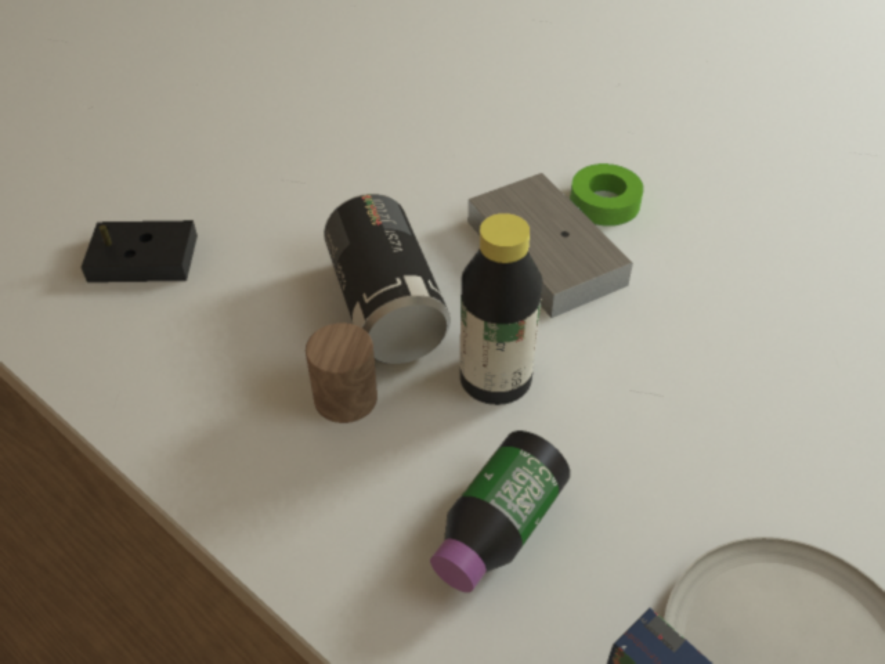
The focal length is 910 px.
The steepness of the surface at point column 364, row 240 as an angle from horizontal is 19 deg.
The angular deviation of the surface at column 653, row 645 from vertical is 90 deg.
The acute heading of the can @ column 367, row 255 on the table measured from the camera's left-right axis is 72 deg.
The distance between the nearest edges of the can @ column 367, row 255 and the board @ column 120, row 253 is 11 cm.
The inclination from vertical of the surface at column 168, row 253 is 90 deg.
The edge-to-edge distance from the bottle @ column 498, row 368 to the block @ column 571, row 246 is 5 cm.
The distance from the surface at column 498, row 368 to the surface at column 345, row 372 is 10 cm.
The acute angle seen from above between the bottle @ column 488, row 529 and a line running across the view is 55 deg.
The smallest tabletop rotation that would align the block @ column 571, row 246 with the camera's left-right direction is 61 deg.
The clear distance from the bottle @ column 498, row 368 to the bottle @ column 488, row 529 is 5 cm.
